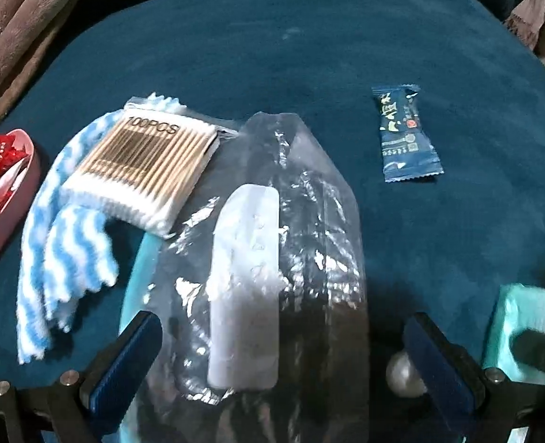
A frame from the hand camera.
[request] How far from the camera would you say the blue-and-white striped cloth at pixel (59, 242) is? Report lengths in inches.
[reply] 4.6 in
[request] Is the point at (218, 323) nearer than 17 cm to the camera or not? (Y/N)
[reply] Y
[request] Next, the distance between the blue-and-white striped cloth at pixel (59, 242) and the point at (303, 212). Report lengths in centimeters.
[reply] 12.5 cm
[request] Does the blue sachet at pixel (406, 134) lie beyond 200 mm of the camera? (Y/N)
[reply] N
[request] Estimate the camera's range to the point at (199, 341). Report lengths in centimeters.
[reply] 12.0 cm
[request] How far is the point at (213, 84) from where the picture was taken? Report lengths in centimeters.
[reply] 21.3 cm
